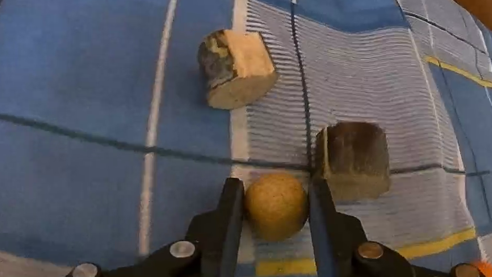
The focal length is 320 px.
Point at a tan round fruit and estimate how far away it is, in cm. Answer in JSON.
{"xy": [278, 213], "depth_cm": 11.4}
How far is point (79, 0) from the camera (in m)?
0.14
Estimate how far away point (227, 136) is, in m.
0.14
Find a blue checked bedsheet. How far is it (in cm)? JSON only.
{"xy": [67, 52], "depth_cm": 12.3}
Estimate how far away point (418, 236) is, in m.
0.16
